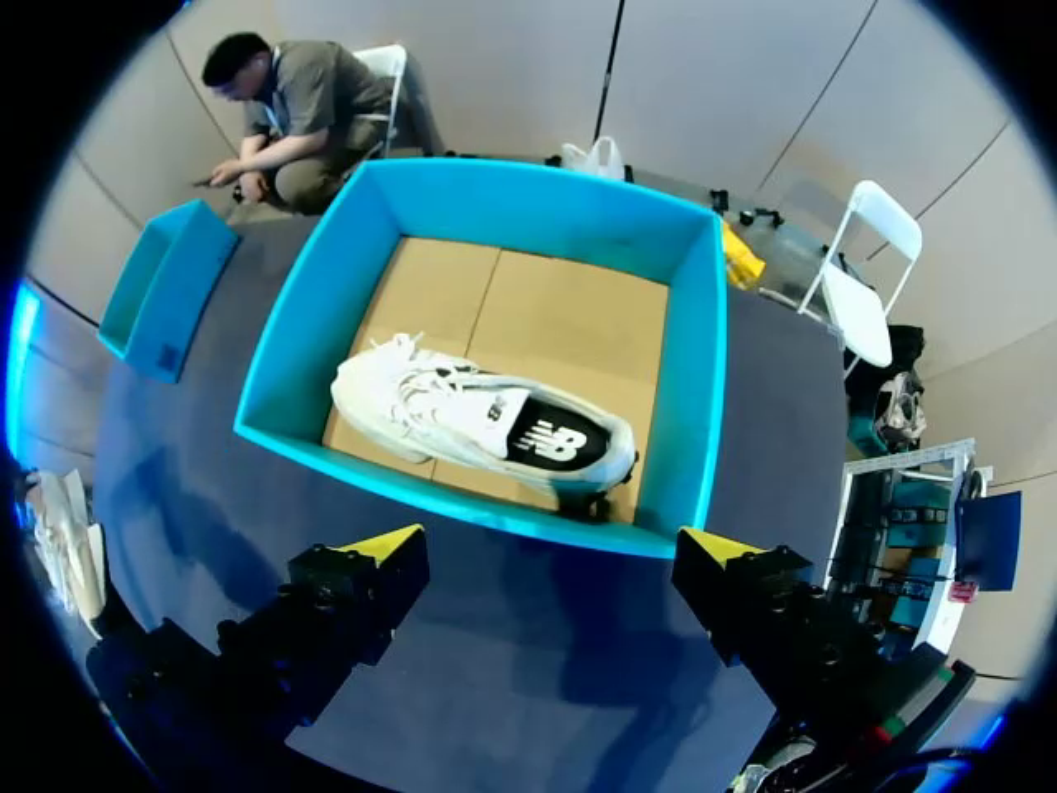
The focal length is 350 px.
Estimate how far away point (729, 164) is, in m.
1.14
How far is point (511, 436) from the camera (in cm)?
30.3
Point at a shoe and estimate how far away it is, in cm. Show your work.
Pixel: (423, 403)
Edges: (466, 465), (502, 375)
Size in pixels = √((502 − 466)² + (465 − 375)²) = 97 px
Actual size ≈ 7.2 cm
Distance = focal length × actual size / size in pixels = 350 × 7.2 / 97 = 26.0 cm
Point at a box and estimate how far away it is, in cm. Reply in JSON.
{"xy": [552, 213], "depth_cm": 32.2}
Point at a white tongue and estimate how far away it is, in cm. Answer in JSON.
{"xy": [483, 413], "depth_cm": 24.3}
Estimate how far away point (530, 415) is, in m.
0.30
